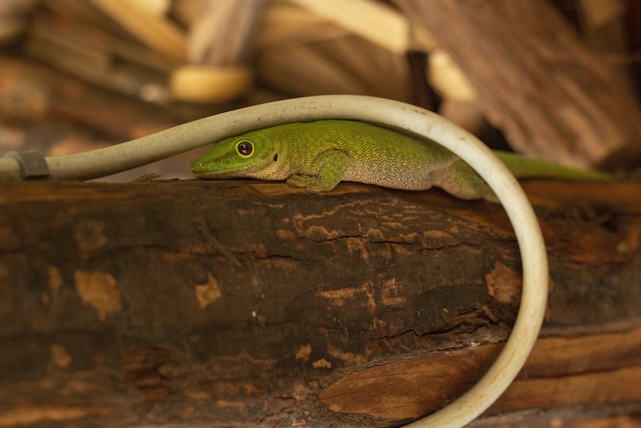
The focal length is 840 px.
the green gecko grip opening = 2.5 cm
